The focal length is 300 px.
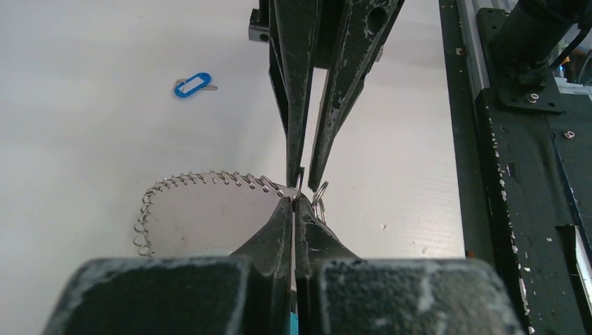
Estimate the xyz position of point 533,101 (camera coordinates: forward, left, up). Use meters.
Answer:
(0.335, -0.265, 0.077)

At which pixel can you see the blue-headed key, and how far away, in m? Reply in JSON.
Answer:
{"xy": [193, 84], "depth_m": 0.365}

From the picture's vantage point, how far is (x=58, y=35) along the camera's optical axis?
1.393 feet

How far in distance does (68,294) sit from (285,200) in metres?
0.109

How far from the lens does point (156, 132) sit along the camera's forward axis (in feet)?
1.080

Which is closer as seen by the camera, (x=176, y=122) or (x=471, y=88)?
(x=176, y=122)

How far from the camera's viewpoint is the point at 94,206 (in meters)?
0.282

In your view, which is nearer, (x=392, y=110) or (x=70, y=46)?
(x=392, y=110)

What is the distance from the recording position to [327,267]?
0.034 m

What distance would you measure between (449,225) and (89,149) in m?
0.369

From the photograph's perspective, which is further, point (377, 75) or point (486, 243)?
point (377, 75)

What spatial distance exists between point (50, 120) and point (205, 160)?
19.5 cm

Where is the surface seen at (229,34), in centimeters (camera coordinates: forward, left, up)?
(42.3, 9.8, 19.1)

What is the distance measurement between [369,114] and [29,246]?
1.151 ft

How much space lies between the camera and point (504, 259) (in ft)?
0.849

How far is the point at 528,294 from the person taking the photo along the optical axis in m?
0.236

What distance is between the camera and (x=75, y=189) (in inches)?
11.45

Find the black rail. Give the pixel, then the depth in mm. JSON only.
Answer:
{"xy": [530, 181], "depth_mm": 290}

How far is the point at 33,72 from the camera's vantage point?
382 millimetres
